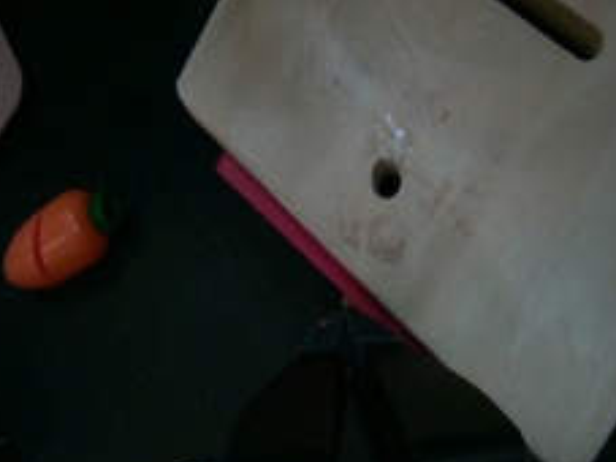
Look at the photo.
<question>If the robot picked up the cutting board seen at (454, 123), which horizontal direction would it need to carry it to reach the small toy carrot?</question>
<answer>left</answer>
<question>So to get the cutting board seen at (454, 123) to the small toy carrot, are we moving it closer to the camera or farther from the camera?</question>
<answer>farther</answer>
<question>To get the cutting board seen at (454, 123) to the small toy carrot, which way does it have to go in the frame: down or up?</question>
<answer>down</answer>
